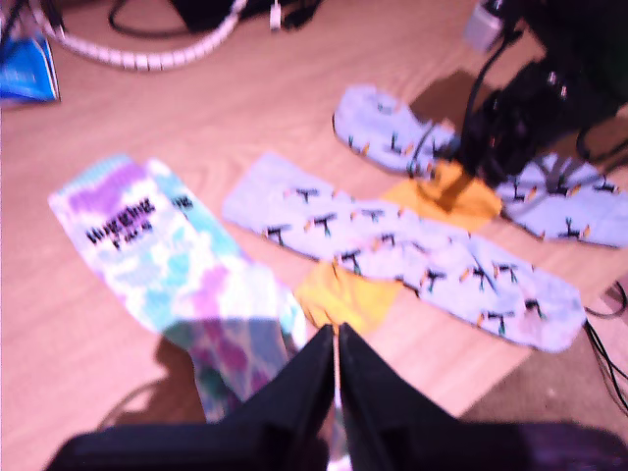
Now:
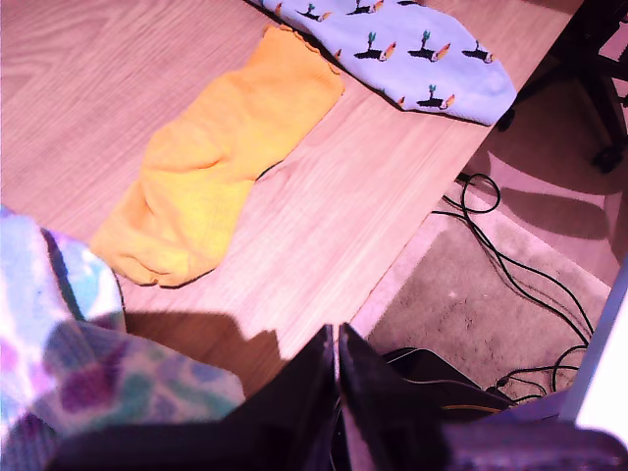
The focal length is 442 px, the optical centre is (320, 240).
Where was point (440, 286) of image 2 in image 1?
[539, 379]
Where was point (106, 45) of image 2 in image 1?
[326, 141]
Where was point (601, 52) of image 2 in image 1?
out of view
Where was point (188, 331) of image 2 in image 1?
hidden
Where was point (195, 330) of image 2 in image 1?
hidden
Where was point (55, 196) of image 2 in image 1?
[274, 249]
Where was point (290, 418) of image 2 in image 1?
on the gripper
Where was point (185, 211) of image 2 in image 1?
[362, 283]
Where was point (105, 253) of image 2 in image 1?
[304, 301]
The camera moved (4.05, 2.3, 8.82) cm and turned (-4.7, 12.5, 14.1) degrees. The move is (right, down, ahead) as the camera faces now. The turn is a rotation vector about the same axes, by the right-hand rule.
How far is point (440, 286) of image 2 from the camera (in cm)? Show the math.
Same point in image 1: (539, 379)
Lens distortion: small
With the camera's turn undone = (539, 379) rotated by (4.7, -12.5, -14.1) degrees = (447, 290)
Shift in x = 447 - 440 = 7 px, too small to triangulate
Depth by eye ~ 114.6 cm
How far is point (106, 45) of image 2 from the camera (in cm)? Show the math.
Same point in image 1: (326, 141)
Lens distortion: small
With the camera's turn undone = (326, 141) rotated by (4.7, -12.5, -14.1) degrees = (198, 113)
Shift in x = 198 - 106 = 92 px
Pixels from centre = 198 - 320 = -122 px
Depth = (focal length * move right - pixels from centre * move ahead) / shift = (442 * 4.05 - (-122) * 8.82) / 92 = (1790.1 - (-1076.04)) / 92 = 2866.14 / 92 = 31.2 cm
